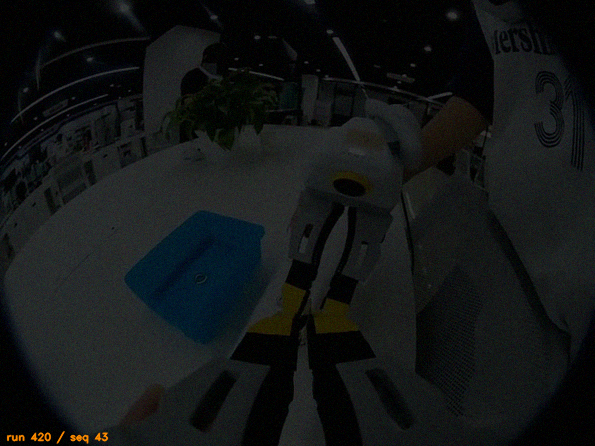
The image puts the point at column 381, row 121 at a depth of 119 mm.
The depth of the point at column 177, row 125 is 481 mm.
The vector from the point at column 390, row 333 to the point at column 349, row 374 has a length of 189 mm.
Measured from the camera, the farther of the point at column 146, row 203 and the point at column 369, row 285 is the point at column 146, row 203.
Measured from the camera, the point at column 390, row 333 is 192 mm away.
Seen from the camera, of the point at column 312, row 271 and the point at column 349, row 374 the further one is the point at column 312, row 271.
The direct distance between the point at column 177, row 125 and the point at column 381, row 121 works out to 635 mm.
